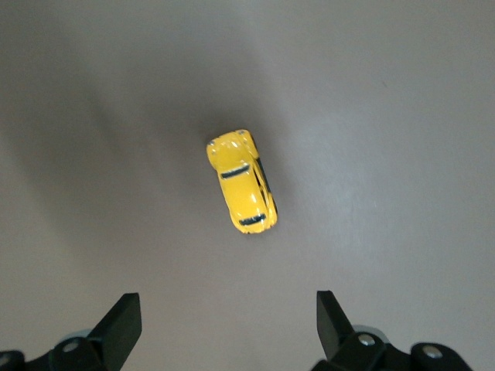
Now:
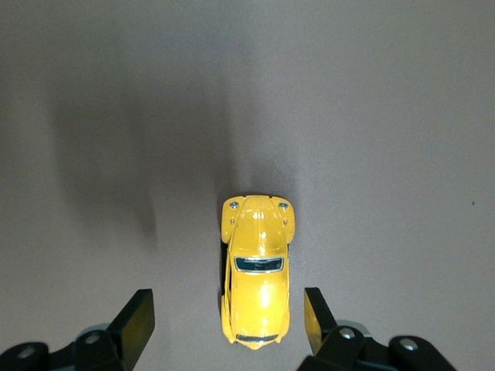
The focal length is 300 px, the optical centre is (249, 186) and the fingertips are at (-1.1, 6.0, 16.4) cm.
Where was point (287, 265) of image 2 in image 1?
[255, 168]
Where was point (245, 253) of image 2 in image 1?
[225, 169]
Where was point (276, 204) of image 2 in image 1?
[237, 133]
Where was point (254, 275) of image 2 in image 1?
[234, 179]
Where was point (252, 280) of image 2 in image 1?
[234, 182]
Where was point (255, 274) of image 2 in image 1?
[234, 178]
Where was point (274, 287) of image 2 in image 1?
[249, 182]
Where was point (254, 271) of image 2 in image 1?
[233, 177]
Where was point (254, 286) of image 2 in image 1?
[236, 185]
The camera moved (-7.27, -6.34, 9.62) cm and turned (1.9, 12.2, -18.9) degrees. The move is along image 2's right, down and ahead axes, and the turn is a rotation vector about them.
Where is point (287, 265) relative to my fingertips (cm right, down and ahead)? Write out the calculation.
Same point in image 1: (255, 168)
Lens distortion: small
With the camera's turn undone = (255, 168) rotated by (-1.9, -12.2, 18.9) degrees = (196, 170)
Disparity in y = 170 - 265 = -95 px
Pixels from centre = 170 - 186 = -16 px
Depth = (focal length × move down - pixels from centre × move ahead) / disparity = (300 × (-6.34) - (-16) × 9.62) / (-95) = (-1902 - (-153.92)) / (-95) = -1748.08 / (-95) = 18.4 cm
Right of the camera = (x - centre x) × depth / focal length = (287 - 249) × 18.4 / 300 = 2.3 cm
Down from the camera = (y - centre y) × depth / focal length = (265 - 186) × 18.4 / 300 = 4.8 cm
Offset = (right, down, depth) - fingertips = (2.3, 4.8, 18.4) - (-1.1, 6.0, 16.4) = (3.4, -1.2, 2.0) cm
Would closing now pinch that exact spot? no
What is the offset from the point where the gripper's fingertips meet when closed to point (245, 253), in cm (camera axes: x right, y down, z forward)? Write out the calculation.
Same point in image 1: (225, 169)
Lens distortion: small
With the camera's turn undone = (225, 169) rotated by (-1.9, -12.2, 18.9) degrees = (165, 161)
Disparity in y = 161 - 253 = -92 px
Pixels from centre = 161 - 186 = -25 px
Depth = (focal length × move down - pixels from centre × move ahead) / disparity = (300 × (-6.34) - (-25) × 9.62) / (-92) = (-1902 - (-240.5)) / (-92) = -1661.5 / (-92) = 18.1 cm
Right of the camera = (x - centre x) × depth / focal length = (245 - 249) × 18.1 / 300 = -0.2 cm
Down from the camera = (y - centre y) × depth / focal length = (253 - 186) × 18.1 / 300 = 4.0 cm
Offset = (right, down, depth) - fingertips = (-0.2, 4.0, 18.1) - (-1.1, 6.0, 16.4) = (0.9, -2.0, 1.7) cm
Would closing now pinch that exact spot? no
